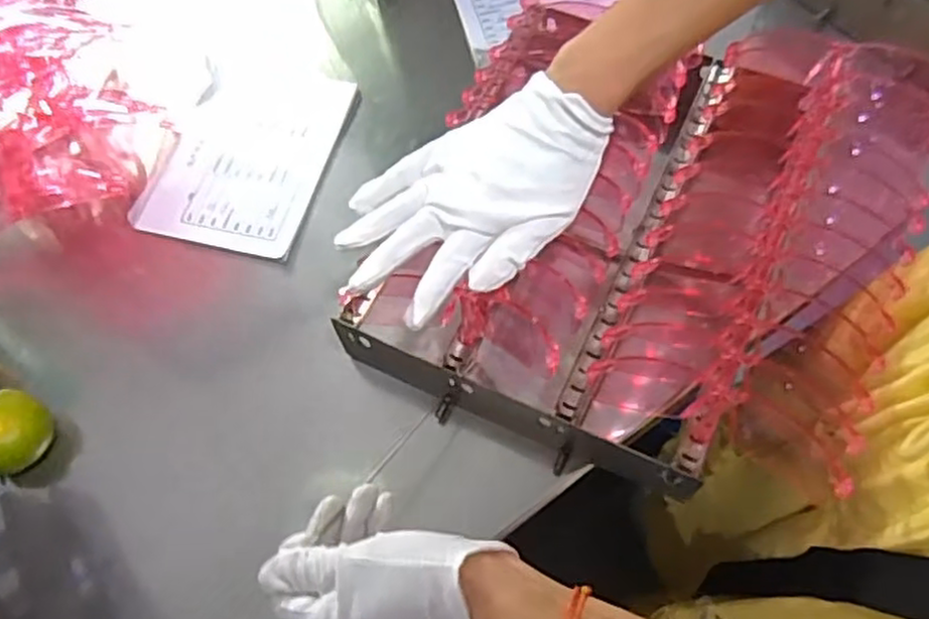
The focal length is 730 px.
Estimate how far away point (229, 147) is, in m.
0.60
